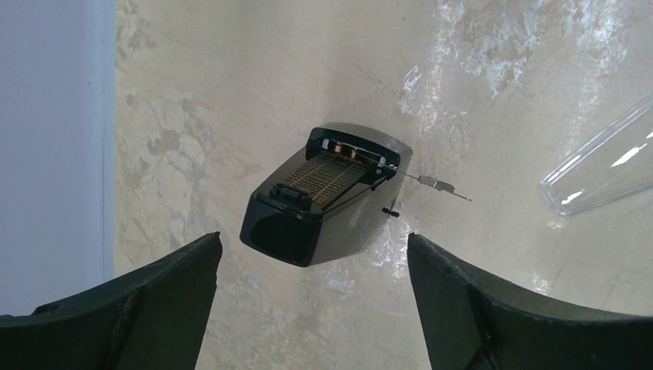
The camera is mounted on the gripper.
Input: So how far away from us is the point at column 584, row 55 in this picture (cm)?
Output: About 28.2 cm.
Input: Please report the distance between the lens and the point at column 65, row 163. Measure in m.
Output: About 0.396 m.
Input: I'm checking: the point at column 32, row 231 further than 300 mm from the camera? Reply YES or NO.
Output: YES.
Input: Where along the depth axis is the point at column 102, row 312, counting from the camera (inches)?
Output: About 2.8 in.
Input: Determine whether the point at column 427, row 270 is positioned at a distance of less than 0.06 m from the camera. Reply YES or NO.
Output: NO.
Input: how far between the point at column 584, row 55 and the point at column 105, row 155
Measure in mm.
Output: About 534 mm.
